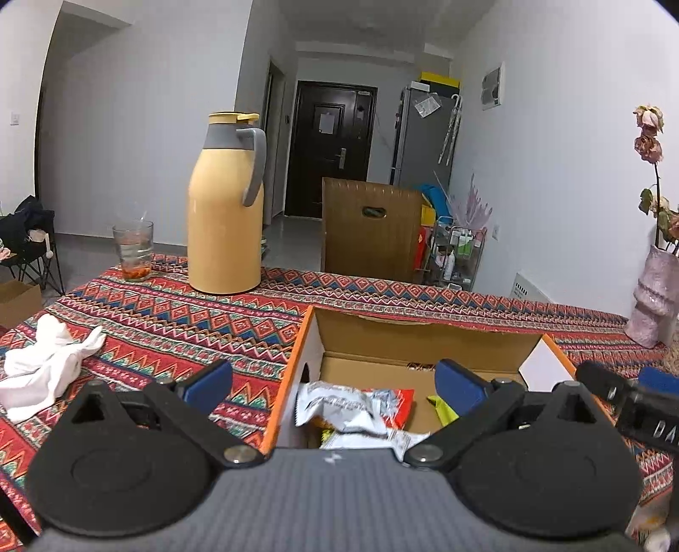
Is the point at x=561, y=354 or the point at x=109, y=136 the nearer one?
The point at x=561, y=354

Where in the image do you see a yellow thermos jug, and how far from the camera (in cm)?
x=227, y=208, 47.7cm

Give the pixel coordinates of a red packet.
x=401, y=406

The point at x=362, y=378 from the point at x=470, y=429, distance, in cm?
31.4cm

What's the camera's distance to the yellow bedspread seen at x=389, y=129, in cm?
Not visible

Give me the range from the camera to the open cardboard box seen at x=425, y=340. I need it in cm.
38.5cm

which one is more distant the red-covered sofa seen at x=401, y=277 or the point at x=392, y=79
Red-covered sofa not found

